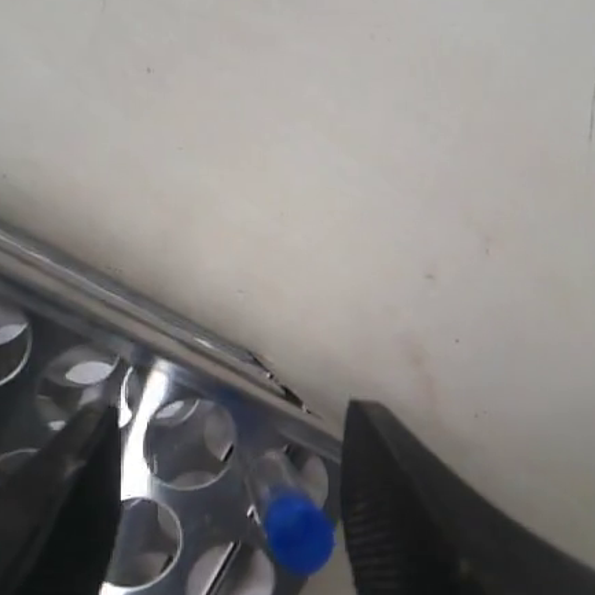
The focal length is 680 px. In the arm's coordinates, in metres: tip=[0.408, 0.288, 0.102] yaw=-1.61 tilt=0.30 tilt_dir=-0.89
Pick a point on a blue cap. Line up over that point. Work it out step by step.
Blue cap: pixel (300, 532)
Going straight down, the gripper lands at: (198, 386)
Error right in the image ≈ 0.013 m
Error up in the image ≈ -0.017 m
Image right, in the arm's axes = (cos(yaw), sin(yaw)) = (cos(-1.61), sin(-1.61)) = (-0.039, -0.999)
Image up, in the arm's axes = (-sin(yaw), cos(yaw)) = (0.999, -0.039)
Move = error right × image right + error up × image up = 0.013 × (-0.039, -0.999) + (-0.017) × (0.999, -0.039) = (-0.017, -0.012) m
New position = tip + move = (0.408, 0.288) + (-0.017, -0.012) = (0.391, 0.276) m
Length of the move = √((-0.017)² + (-0.012)²) = 0.021 m
Lined up before the move (within 0.02 m)? 0.021 ≥ 0.02, so no
